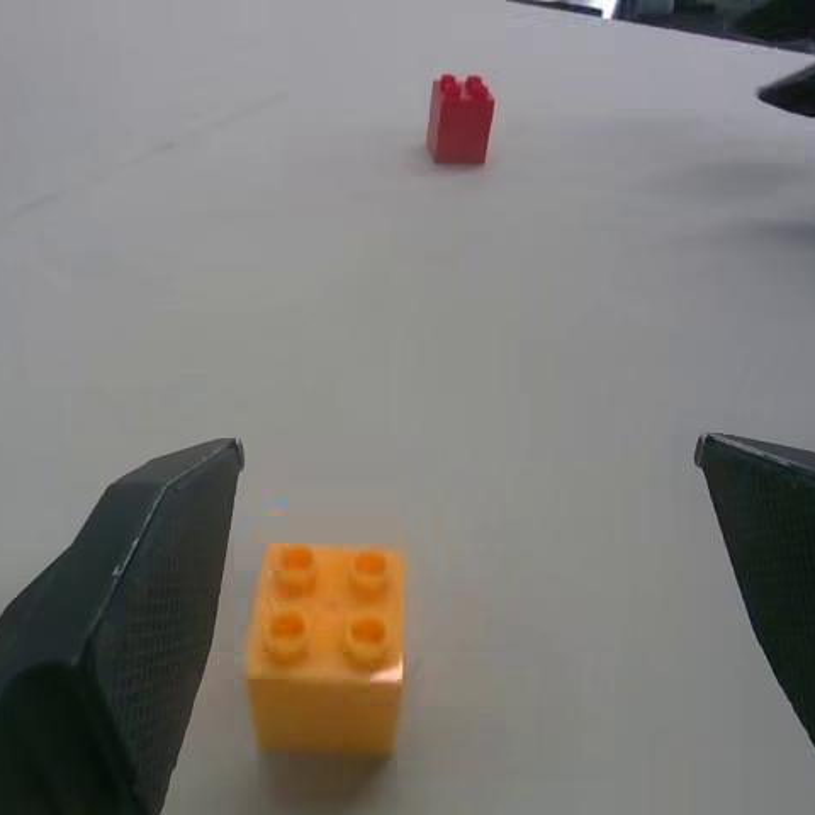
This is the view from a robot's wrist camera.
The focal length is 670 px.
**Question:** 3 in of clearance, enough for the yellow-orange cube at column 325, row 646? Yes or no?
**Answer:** yes

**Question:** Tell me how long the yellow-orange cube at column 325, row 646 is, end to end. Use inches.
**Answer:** approximately 1.7 in

